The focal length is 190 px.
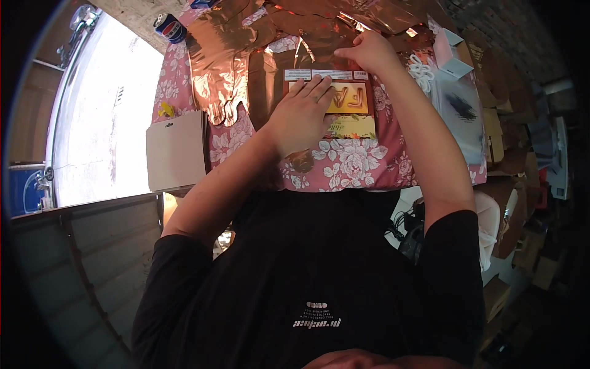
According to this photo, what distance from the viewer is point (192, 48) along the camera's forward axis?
1.255 ft

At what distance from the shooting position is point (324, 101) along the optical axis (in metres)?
0.341

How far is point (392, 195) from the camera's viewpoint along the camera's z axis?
24.41 inches

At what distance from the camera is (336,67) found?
1.233 feet

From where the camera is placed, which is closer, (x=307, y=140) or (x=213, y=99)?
(x=307, y=140)

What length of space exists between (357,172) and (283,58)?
1.001ft

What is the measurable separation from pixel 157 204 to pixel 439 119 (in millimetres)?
1642

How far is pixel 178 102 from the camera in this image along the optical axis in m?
0.385

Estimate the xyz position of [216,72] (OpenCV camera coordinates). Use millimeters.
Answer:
(-199, -256, 376)

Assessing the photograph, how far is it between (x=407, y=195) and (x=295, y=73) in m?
0.699

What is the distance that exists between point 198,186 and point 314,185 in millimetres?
225

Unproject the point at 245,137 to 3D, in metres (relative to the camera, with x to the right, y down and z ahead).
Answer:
(-0.112, -0.087, 0.384)

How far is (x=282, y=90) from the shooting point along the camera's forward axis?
0.377 metres

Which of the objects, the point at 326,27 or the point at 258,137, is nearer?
the point at 258,137

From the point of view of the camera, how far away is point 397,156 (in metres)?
0.376

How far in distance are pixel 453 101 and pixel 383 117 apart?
239mm

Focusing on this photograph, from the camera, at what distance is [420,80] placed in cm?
33.8

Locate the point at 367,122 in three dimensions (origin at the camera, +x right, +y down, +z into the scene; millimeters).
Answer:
(145, -115, 364)

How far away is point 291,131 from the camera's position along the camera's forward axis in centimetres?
31.2

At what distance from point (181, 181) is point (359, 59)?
0.459 meters
